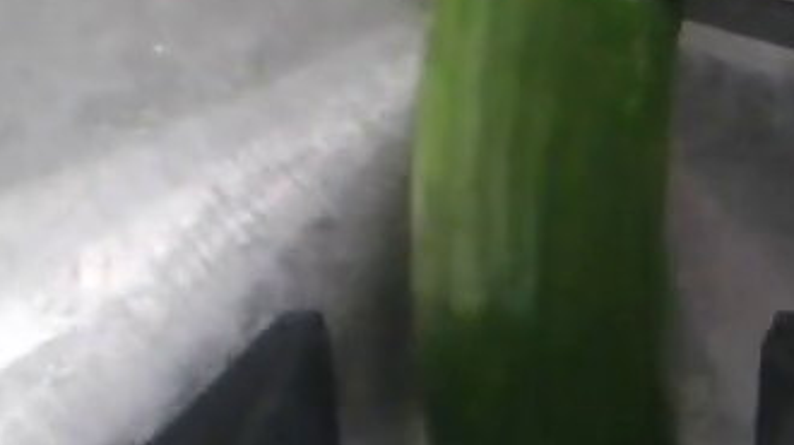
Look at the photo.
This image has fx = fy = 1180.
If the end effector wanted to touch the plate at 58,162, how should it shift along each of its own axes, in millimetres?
49mm to the left; 23mm up; 8mm forward
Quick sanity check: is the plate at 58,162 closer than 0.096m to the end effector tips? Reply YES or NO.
YES
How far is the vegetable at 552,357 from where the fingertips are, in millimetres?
15mm
